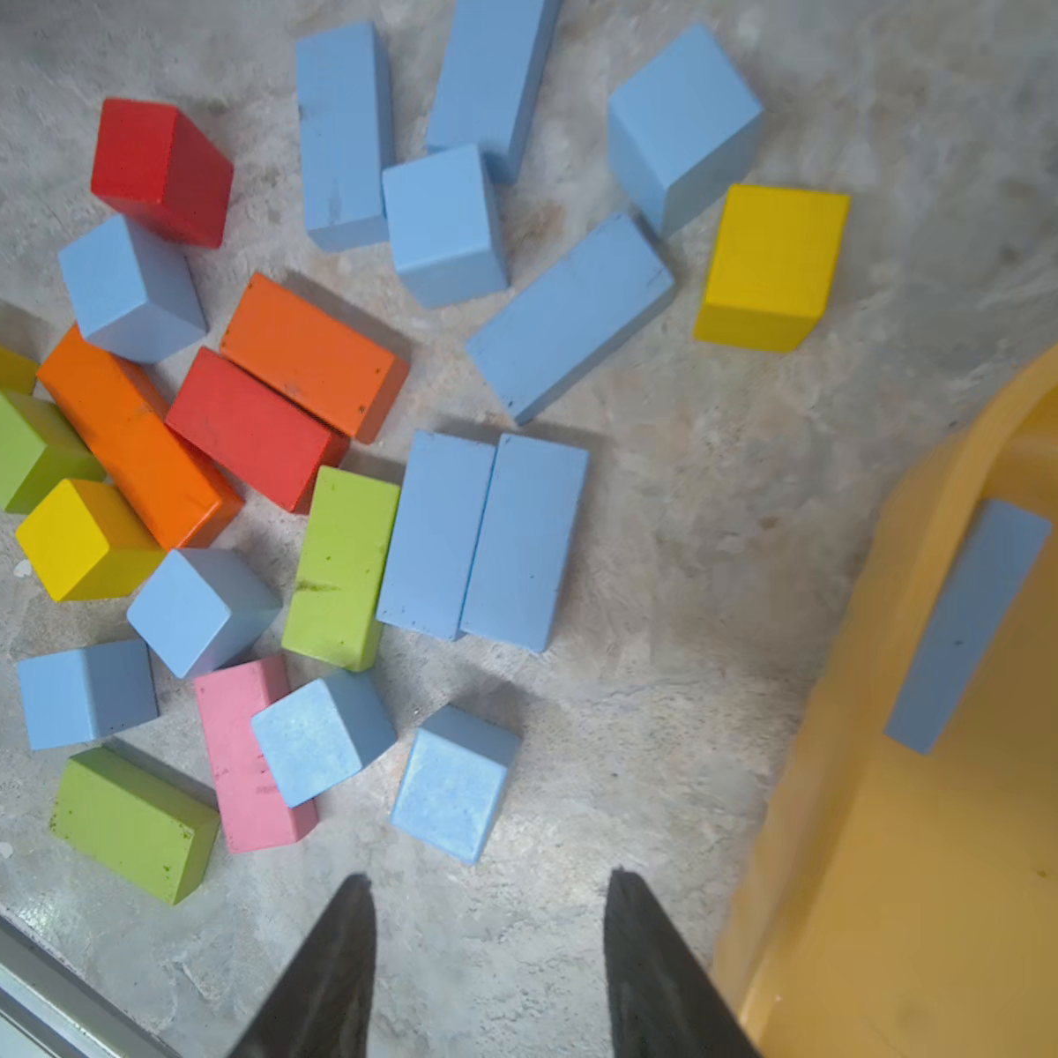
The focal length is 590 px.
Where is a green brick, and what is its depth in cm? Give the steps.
Position in the image: (340, 566)
Opposite edges: (299, 560), (382, 578)
Apparent size = sqrt((382 - 299)^2 + (578 - 560)^2) = 85 px
Real size ≈ 3.0 cm
Depth = focal length * real size / apparent size = 590 * 3.0 / 85 = 20.8 cm
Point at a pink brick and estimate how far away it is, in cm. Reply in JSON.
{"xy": [239, 760], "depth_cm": 21.1}
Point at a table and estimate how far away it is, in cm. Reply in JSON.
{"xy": [724, 641], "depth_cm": 18.8}
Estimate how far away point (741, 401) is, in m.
0.187
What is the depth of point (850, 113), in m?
0.180
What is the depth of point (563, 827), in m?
0.199
